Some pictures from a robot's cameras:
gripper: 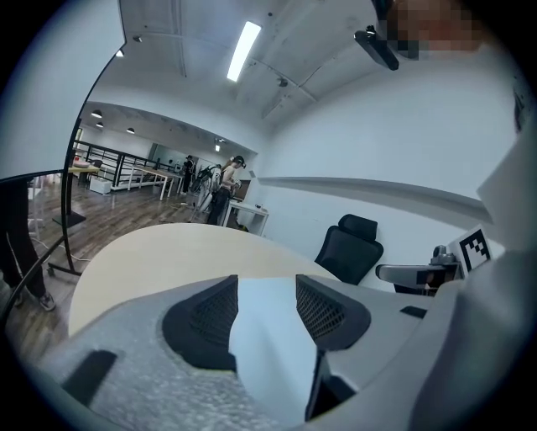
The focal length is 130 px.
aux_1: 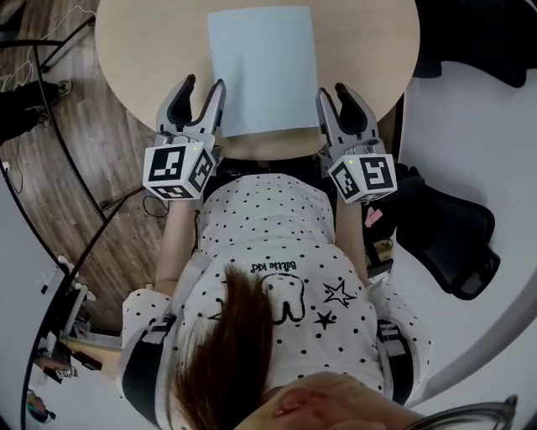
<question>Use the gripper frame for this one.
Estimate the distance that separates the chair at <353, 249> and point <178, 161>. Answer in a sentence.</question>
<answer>They're about 5.70m apart.</answer>
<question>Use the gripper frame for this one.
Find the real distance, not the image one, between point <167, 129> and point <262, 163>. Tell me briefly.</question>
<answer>roughly 3.85m</answer>
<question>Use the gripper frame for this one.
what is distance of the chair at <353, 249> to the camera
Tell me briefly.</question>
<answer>About 0.91m from the camera.</answer>
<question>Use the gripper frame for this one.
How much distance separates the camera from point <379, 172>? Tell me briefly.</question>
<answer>Depth: 0.82m.</answer>
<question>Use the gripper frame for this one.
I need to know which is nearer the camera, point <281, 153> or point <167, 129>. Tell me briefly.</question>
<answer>point <281, 153></answer>
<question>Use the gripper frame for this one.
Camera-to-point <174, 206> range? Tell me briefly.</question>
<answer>Maybe 3.07m.</answer>
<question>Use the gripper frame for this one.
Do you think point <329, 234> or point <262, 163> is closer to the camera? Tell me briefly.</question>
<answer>Point <329, 234>, it seems.</answer>
